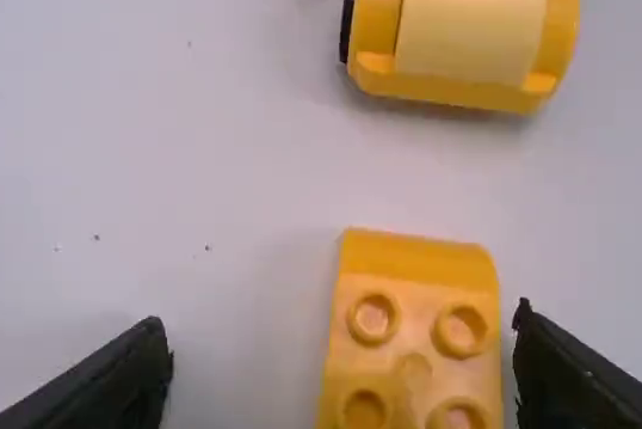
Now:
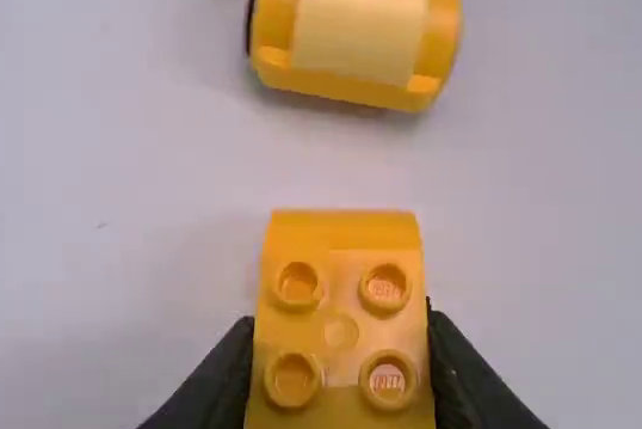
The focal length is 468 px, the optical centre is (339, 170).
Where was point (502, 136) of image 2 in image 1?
[623, 136]
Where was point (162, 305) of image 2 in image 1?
[273, 329]
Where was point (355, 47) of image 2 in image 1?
[464, 47]
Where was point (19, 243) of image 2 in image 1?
[129, 264]
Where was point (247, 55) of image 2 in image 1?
[342, 61]
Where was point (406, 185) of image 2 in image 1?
[519, 195]
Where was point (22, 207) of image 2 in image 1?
[128, 228]
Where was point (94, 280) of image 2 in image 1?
[203, 302]
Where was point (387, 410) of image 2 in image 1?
moved
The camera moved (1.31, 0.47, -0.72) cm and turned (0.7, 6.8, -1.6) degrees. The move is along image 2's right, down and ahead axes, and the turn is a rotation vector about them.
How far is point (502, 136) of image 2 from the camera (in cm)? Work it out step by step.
Same point in image 1: (623, 136)
Lens distortion: small
Without the rotation = (623, 136) rotated by (-0.7, -6.8, 1.6) degrees = (552, 150)
Disparity in x = 552 - 502 = 50 px
Pixels from centre = 552 - 339 = 213 px
Depth = (focal length · move right - pixels from centre · move ahead) / disparity = (468 · 1.31 - 213 · (-0.72)) / 50 = (613.08 - (-153.36)) / 50 = 766.44 / 50 = 15.3 cm
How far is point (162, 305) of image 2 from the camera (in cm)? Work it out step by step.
Same point in image 1: (273, 329)
Lens distortion: small
Without the rotation = (273, 329) rotated by (-0.7, -6.8, 1.6) degrees = (210, 337)
Disparity in x = 210 - 162 = 48 px
Pixels from centre = 210 - 339 = -129 px
Depth = (focal length · move right - pixels from centre · move ahead) / disparity = (468 · 1.31 - (-129) · (-0.72)) / 48 = (613.08 - 92.88) / 48 = 520.2 / 48 = 10.8 cm
